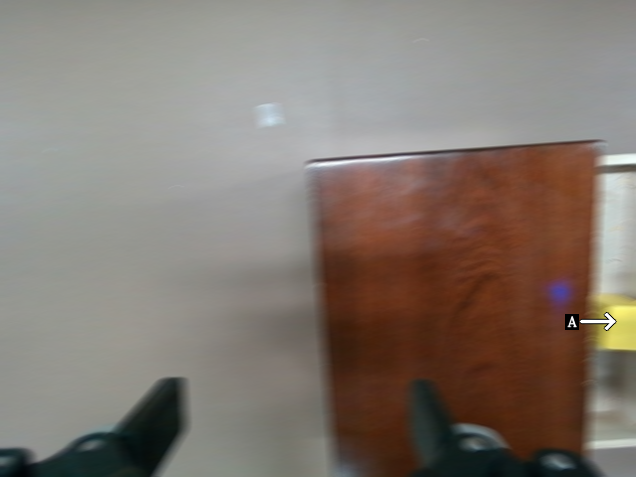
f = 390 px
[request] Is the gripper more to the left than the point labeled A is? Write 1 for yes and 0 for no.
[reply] 1
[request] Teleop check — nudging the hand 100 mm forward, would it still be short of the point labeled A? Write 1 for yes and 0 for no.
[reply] 1
